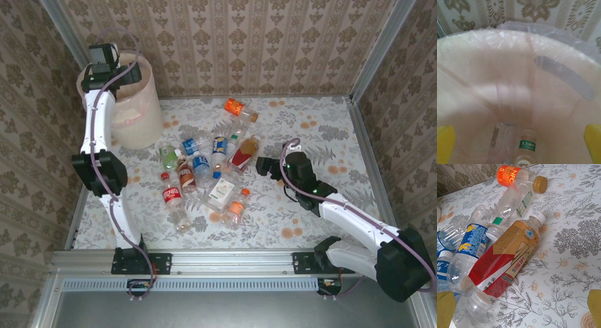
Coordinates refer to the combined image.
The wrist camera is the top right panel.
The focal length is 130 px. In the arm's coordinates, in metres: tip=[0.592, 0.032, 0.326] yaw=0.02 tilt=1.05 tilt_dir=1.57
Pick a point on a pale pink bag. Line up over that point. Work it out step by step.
Pale pink bag: at (508, 85)
Spot straight below the gripper: (516, 158)
Offset right in the image: about -0.013 m
Offset up in the image: about 0.104 m
Image right, in the arm's axes = (cos(yaw), sin(yaw)) = (cos(0.02), sin(0.02)) = (1.000, 0.020)
Image up, in the arm's axes = (-sin(yaw), cos(yaw)) = (-0.020, 1.000)
Move = offset right * image right + offset up * image up = -0.013 * (1.000, 0.020) + 0.104 * (-0.020, 1.000) = (-0.015, 0.104) m
New position = tip + move = (0.592, 0.032) + (-0.015, 0.104) = (0.577, 0.136) m
Distance to move = sqrt((-0.015)^2 + 0.104^2) = 0.105 m
Lined up to begin with (within 0.02 m)? 0.105 >= 0.02, so no
